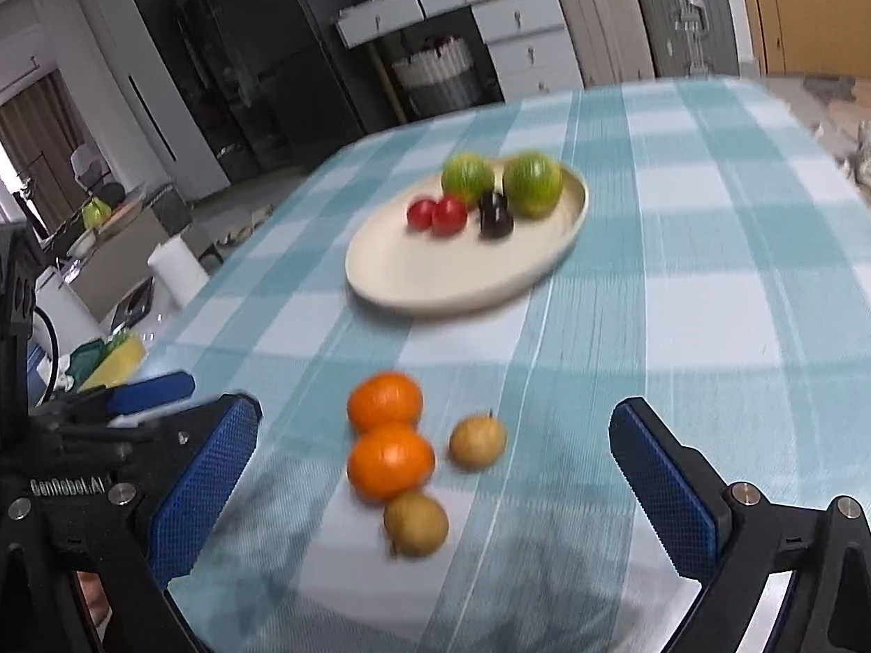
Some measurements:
Prompt: Not the length, the width: how wide is the small brown fruit at (476, 443)? Give it in centimeters.
Response: Around 2.8 cm across.

Prompt: How far back from the lens is the plate at (411, 272)? Give it in centimeters.
Response: 37.2 cm or so.

